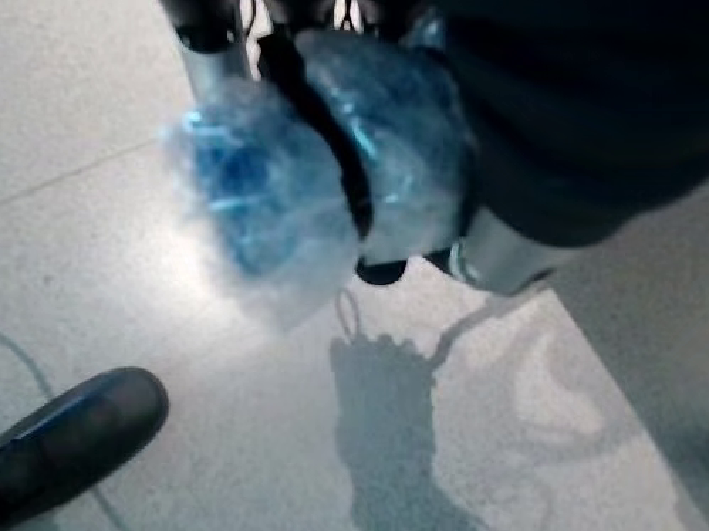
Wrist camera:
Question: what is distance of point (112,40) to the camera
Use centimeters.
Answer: 43.7cm

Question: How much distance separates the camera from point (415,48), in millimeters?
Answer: 127mm

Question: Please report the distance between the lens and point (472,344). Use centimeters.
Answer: 40.6cm

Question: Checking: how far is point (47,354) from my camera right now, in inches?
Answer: 14.0in

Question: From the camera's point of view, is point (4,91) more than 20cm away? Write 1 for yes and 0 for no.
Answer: 1

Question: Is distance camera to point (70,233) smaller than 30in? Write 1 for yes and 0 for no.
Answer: 1

